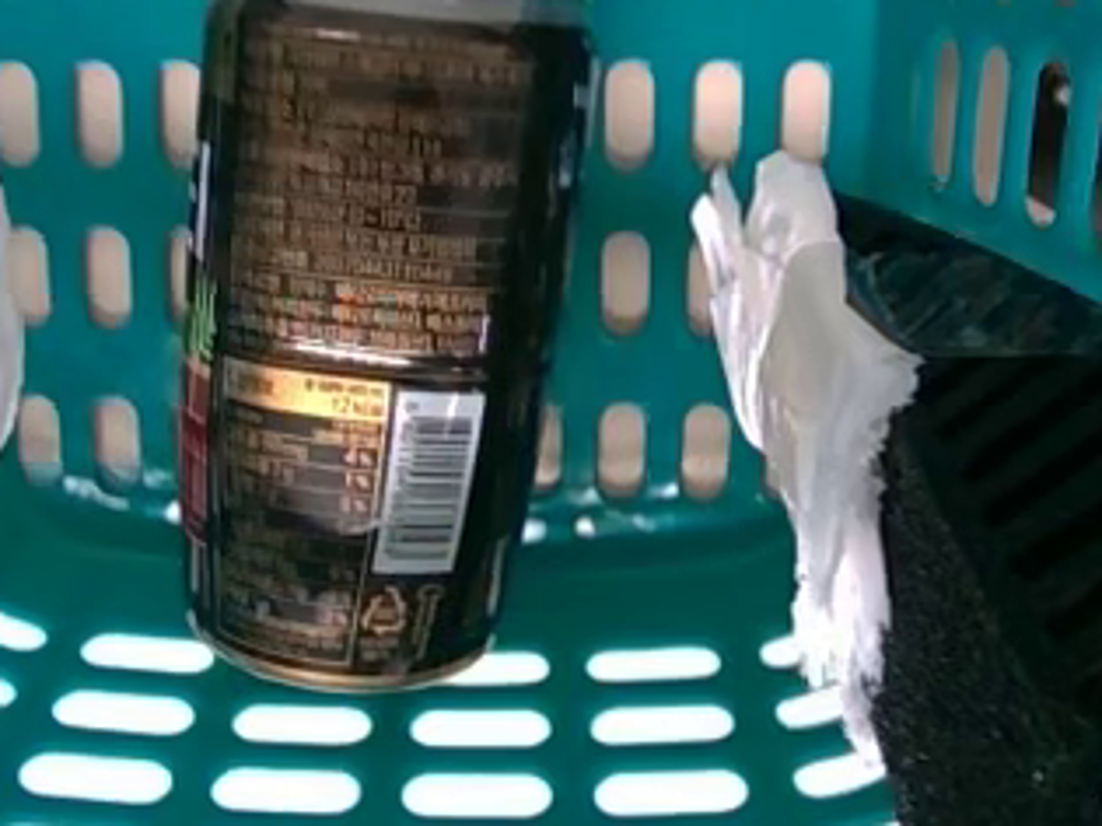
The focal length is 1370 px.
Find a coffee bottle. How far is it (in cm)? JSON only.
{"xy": [379, 278], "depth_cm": 21.7}
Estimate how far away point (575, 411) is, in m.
0.296
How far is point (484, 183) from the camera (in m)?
0.215
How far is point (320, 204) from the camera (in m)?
0.215
